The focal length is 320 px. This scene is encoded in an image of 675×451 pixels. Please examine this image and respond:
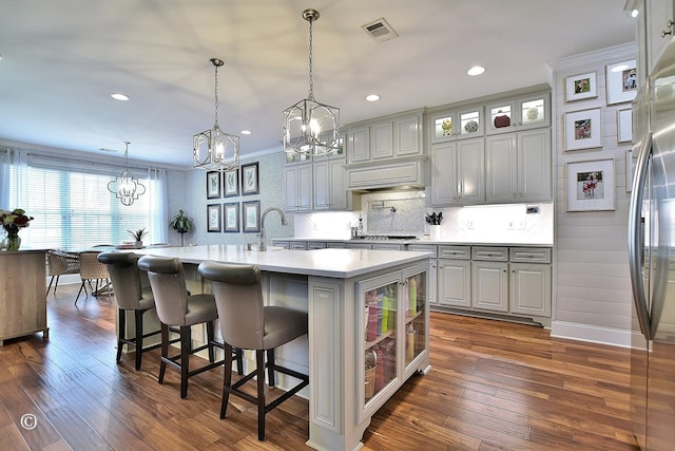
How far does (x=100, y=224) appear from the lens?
6676mm

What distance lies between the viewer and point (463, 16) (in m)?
2.32

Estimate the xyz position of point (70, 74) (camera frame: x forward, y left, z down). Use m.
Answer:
(3.12, 2.61, -1.47)

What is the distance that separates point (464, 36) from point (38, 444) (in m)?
3.78

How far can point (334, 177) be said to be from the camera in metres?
5.12

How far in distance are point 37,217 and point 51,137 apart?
1.57 metres

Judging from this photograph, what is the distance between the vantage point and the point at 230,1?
7.00ft

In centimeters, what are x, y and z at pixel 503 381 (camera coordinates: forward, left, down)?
(224, -116, 109)

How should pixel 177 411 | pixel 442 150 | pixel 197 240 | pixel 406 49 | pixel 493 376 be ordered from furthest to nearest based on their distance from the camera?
pixel 197 240 → pixel 442 150 → pixel 406 49 → pixel 493 376 → pixel 177 411

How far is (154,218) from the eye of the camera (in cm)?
737

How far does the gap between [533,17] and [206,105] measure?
348 centimetres

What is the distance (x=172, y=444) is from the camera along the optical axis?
5.34ft

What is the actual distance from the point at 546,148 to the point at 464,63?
4.45ft

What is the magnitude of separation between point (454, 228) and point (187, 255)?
336 centimetres

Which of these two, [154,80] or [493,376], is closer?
[493,376]

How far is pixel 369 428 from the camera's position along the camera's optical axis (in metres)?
1.75

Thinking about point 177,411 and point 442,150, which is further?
point 442,150

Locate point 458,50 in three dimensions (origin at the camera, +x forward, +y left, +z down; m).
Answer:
(2.77, -1.04, -1.51)

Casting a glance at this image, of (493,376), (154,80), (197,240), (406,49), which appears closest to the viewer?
(493,376)

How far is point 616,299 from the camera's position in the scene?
2.86m

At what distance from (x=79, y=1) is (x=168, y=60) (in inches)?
31.5

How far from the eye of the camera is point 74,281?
631 centimetres

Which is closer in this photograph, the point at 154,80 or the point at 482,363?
the point at 482,363
